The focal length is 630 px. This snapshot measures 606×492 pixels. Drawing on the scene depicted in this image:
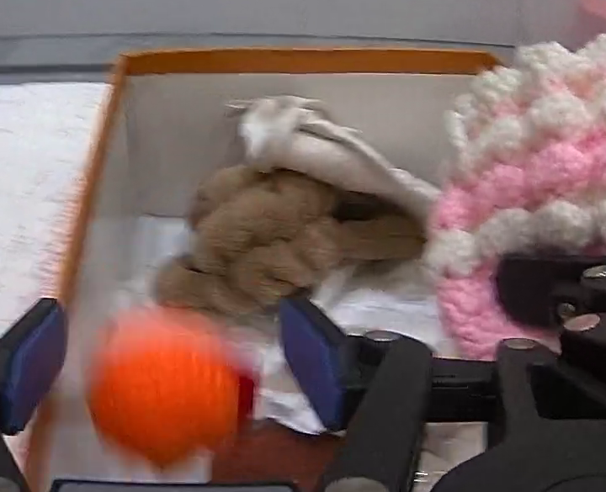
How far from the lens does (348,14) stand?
1.634m

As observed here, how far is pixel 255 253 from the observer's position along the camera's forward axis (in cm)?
28.1

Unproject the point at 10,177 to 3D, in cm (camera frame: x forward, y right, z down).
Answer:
(41.9, -20.9, -4.6)

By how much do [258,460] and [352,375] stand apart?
0.498 ft

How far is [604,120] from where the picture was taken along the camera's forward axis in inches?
5.73

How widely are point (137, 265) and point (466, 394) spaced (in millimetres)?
283

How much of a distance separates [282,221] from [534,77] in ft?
0.452

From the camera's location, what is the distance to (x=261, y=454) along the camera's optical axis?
0.241m

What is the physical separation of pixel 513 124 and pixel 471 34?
5.532 feet

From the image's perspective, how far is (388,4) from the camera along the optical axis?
1.622 meters

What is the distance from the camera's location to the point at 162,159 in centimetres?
36.4

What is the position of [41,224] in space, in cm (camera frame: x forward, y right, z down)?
(38.5, -16.8, -1.2)

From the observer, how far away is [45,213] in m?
0.393

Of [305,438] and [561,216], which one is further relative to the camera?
[305,438]

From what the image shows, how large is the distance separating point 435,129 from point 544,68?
0.698 feet

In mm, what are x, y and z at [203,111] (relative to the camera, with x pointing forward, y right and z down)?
(347, -55, -76)

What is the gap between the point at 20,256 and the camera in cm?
35.9

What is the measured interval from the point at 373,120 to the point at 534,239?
0.226m

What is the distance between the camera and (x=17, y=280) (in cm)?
34.4
